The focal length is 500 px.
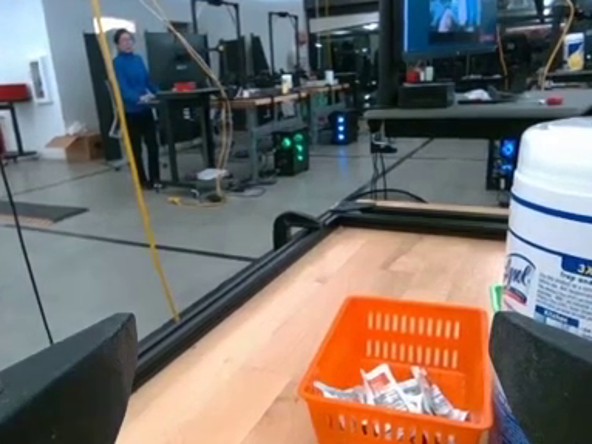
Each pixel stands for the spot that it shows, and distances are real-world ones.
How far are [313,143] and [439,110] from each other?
4.007m

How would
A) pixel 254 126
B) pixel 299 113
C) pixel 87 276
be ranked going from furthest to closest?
pixel 299 113, pixel 254 126, pixel 87 276

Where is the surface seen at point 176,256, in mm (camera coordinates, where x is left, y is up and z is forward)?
(611, -174, 2518)

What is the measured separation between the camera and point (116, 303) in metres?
2.021

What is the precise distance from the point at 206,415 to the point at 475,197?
286.7 cm

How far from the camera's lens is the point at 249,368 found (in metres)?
0.430

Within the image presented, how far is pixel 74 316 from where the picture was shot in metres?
1.930

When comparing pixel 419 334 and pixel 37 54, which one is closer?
pixel 419 334

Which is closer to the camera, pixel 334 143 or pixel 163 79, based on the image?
pixel 163 79

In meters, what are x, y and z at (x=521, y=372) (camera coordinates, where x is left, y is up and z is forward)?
(-0.043, -0.029, 0.097)

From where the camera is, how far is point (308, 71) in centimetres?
477.4

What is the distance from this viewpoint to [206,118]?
3.889 metres

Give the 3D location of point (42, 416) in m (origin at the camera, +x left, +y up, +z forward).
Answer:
(0.036, -0.028, 0.068)

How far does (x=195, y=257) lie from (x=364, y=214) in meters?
1.818

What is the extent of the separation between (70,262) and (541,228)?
2635 millimetres

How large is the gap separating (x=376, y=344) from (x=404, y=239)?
0.331 metres

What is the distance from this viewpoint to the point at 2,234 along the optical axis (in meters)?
3.090

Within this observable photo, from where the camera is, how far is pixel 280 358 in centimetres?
44.4

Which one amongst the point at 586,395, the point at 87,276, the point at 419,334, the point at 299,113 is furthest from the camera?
the point at 299,113

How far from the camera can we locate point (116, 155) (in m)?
4.962

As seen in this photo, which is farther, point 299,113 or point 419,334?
point 299,113

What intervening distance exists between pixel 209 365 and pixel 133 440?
4.04 inches

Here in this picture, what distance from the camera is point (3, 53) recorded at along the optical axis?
485.4 cm
